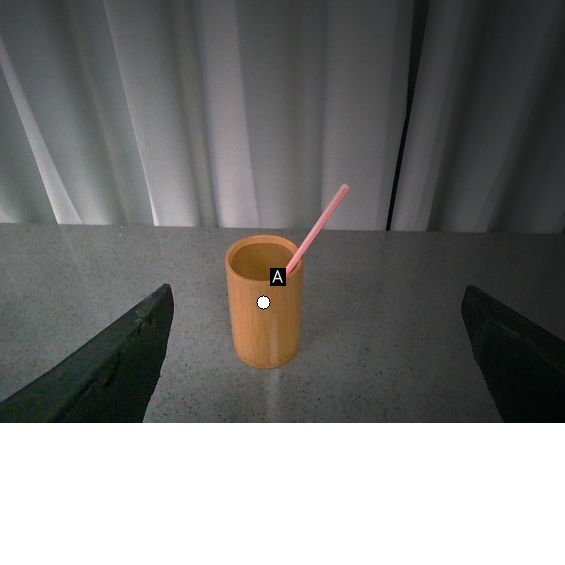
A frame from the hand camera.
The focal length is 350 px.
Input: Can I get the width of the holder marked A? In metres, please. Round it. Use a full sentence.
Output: The width across the holder marked A works out to 0.07 metres.
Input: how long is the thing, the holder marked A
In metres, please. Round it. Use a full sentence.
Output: The longest visible dimension of the holder marked A is 0.15 metres.
